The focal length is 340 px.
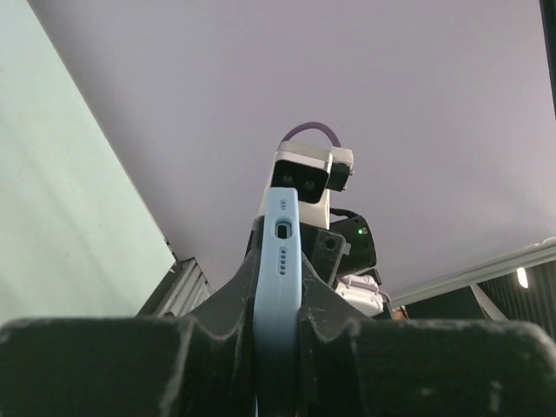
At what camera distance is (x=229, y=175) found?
82.5 centimetres

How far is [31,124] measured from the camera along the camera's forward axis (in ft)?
1.79

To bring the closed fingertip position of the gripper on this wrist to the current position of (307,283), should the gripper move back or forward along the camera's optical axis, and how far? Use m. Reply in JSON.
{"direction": "back", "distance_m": 0.051}

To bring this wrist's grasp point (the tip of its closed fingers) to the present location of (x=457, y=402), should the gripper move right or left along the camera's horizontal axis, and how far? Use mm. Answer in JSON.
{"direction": "right", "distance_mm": 17}

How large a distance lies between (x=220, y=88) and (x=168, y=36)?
0.15m

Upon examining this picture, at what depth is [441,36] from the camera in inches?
27.28

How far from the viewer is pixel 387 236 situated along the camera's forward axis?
2.811ft

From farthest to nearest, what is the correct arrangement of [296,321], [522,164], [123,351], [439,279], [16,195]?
1. [439,279]
2. [522,164]
3. [16,195]
4. [296,321]
5. [123,351]

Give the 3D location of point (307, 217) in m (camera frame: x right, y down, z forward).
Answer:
(0.023, 0.005, 0.286)

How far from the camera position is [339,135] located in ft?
2.54

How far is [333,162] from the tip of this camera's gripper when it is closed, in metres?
0.15

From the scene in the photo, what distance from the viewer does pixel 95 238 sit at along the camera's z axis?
0.59m

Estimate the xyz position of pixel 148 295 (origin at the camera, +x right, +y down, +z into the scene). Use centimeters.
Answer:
(-26.7, 17.0, 67.7)

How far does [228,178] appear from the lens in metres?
0.83

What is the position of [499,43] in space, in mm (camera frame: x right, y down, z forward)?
(451, -347, 692)

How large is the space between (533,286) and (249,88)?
4146 mm

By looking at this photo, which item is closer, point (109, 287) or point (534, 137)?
point (109, 287)

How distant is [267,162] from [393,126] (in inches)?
11.76

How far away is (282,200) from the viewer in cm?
13.3

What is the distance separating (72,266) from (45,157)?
7.30 inches

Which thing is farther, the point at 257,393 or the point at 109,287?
the point at 109,287

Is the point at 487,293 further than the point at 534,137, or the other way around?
the point at 487,293

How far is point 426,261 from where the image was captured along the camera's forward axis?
0.88 m

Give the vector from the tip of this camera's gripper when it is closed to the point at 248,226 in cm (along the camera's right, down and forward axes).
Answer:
(-8.3, 2.1, 71.8)

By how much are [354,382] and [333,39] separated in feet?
2.55

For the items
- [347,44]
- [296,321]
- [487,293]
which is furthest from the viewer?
[487,293]

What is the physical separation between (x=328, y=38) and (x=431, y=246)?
1.815 feet
